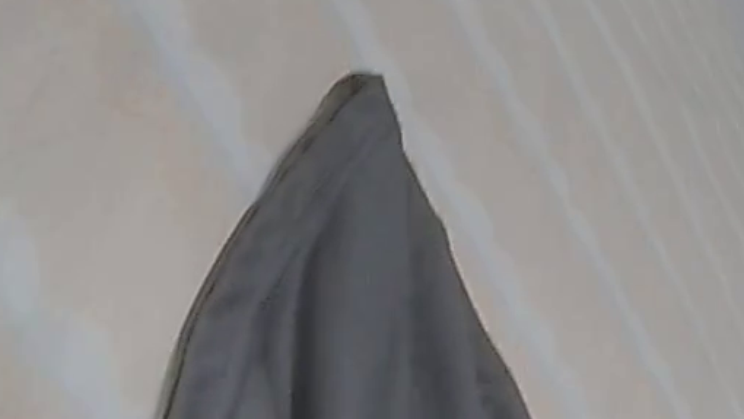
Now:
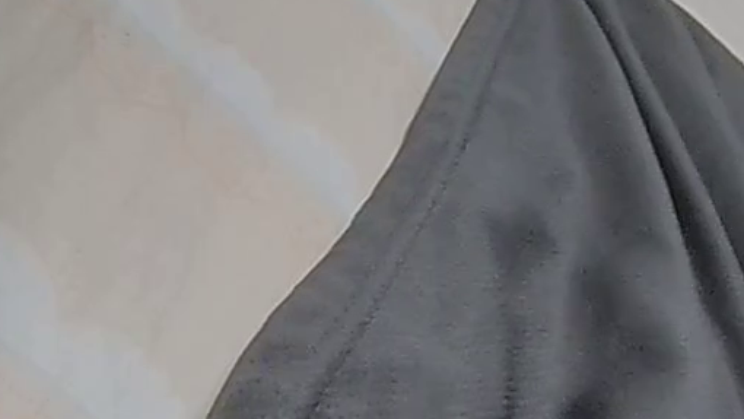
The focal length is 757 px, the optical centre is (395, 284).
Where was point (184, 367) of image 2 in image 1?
out of view
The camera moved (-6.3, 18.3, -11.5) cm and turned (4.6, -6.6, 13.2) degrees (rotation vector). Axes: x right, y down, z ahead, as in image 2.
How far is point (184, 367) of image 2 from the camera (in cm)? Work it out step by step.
Same point in image 1: out of view, so can't triangulate
Depth by eye ≈ 12.7 cm
